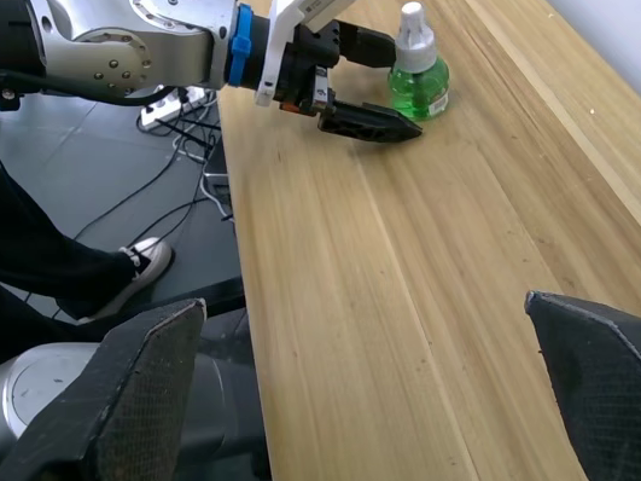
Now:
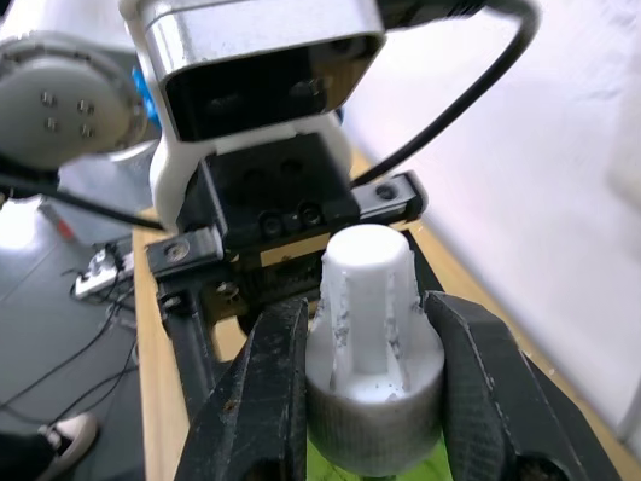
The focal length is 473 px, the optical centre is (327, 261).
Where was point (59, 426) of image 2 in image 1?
[137, 247]
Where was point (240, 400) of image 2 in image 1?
on the gripper
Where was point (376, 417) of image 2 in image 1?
moved
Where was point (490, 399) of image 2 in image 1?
on the gripper
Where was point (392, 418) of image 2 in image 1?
moved
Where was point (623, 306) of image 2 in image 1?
out of view
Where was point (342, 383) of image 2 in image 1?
moved
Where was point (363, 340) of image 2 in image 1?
moved
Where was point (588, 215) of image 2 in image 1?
out of view
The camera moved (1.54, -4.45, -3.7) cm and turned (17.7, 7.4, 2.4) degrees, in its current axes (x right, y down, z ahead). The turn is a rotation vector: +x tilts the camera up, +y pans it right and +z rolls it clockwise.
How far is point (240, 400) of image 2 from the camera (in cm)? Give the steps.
Same point in image 1: it moves with the camera, so can't triangulate
Estimated depth ≈ 6.5 cm
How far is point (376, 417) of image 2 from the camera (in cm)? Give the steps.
Same point in image 1: it moved, so can't triangulate
Estimated depth ≈ 7.7 cm
